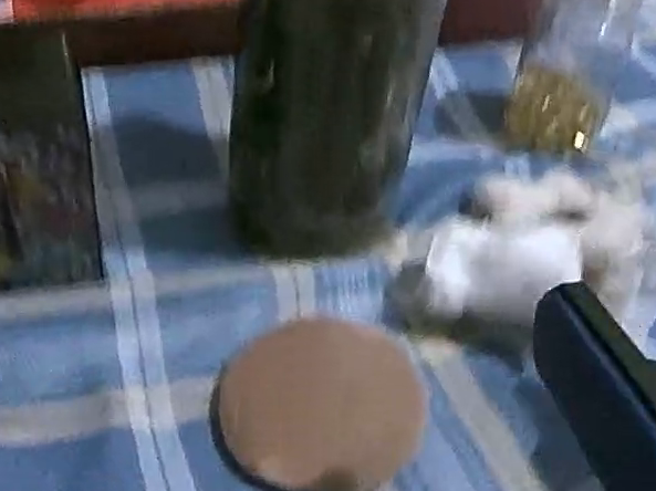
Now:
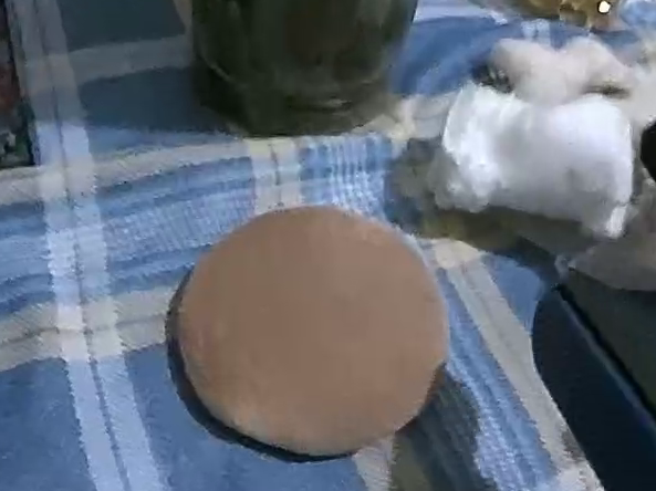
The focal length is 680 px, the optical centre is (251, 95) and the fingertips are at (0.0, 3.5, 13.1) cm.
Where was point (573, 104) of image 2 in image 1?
[532, 233]
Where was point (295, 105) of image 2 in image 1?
[312, 235]
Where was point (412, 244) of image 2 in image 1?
[402, 344]
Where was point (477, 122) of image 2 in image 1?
[454, 248]
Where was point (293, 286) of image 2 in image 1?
[307, 374]
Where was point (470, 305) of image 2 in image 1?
[449, 391]
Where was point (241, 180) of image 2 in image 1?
[268, 294]
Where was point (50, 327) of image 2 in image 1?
[120, 404]
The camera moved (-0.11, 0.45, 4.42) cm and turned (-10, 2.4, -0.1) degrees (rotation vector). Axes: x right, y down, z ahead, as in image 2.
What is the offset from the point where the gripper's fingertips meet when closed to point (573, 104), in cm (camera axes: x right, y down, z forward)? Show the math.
In image 1: (532, 233)
Lens distortion: large, but it has little effect on this depth
With the camera's turn undone = (532, 233) rotated by (10, -2.4, 0.1) degrees = (494, 112)
Disparity in x = 494 - 573 = -79 px
Pixels from centre = 494 - 251 = 243 px
Depth = (focal length * move right - pixels from centre * move ahead) / disparity = (680 * (-0.11) - 243 * 4.42) / (-79) = (-74.8 - 1074.06) / (-79) = -1148.86 / (-79) = 14.5 cm
Right of the camera ~ 7.5 cm
Down from the camera ~ 0.2 cm
Offset = (right, down, depth) - fingertips = (7.5, 0.2, 14.5) - (0.0, 3.5, 13.1) = (7.5, -3.3, 1.4) cm
If I closed now, would that point be between the fingertips? no
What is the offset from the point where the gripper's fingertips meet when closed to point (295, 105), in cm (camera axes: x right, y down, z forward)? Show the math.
In image 1: (312, 235)
Lens distortion: too large to triangulate
Depth ~ 16.3 cm
Right of the camera = (x - centre x) * depth / focal length = (295 - 251) * 16.3 / 680 = 1.1 cm
Down from the camera = (y - centre y) * depth / focal length = (105 - 95) * 16.3 / 680 = 0.2 cm
Offset = (right, down, depth) - fingertips = (1.1, 0.2, 16.3) - (0.0, 3.5, 13.1) = (1.1, -3.3, 3.2) cm
If I closed now, would that point be between the fingertips? no
